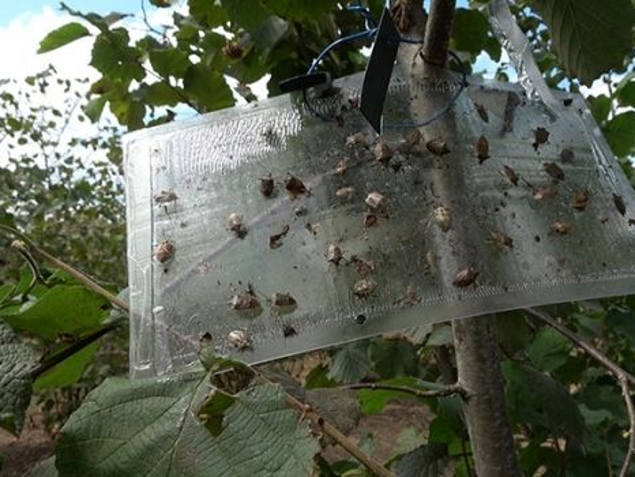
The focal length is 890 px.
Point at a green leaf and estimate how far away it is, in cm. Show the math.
Pixel: (59, 312)
Edges: (4, 319), (106, 305)
Apparent size = √((106 - 4)² + (319 - 305)²) = 103 px
Physical size ≈ 5.5 cm
Depth = focal length × physical size / apparent size = 890 × 5.5 / 103 = 47.5 cm
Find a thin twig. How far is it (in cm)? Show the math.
Pixel: (412, 390)
Edges: (344, 386), (466, 393)
Apparent size = √((466 - 344)² + (393 - 386)²) = 122 px
Physical size ≈ 6.9 cm
Depth = focal length × physical size / apparent size = 890 × 6.9 / 122 = 50.3 cm
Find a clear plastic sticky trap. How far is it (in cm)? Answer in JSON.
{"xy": [371, 222], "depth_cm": 50.4}
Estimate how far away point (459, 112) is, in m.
0.546
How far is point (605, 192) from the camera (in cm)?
56.2
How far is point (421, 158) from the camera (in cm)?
52.9
